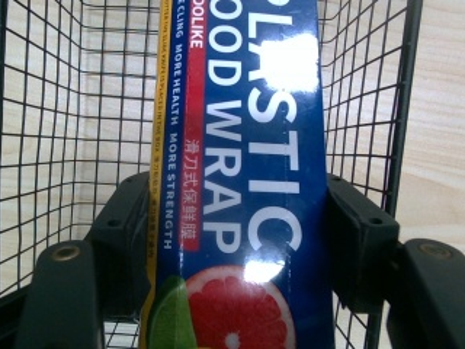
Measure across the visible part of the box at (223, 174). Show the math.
Real size ≈ 4.6 cm
Edge pixels: (151, 174), (324, 174)
Apparent size = 324 - 151 = 173 px
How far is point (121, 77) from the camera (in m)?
0.187
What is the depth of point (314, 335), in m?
0.076
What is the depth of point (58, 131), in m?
0.187
